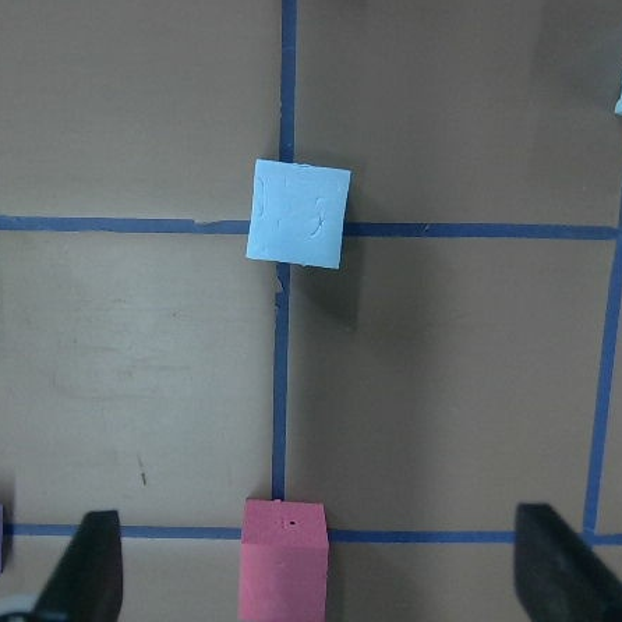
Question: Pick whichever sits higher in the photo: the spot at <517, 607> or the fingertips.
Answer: the fingertips

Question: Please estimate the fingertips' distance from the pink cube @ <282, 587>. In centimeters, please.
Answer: 31.4 centimeters

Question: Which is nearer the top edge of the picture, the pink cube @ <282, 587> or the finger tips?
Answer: the finger tips

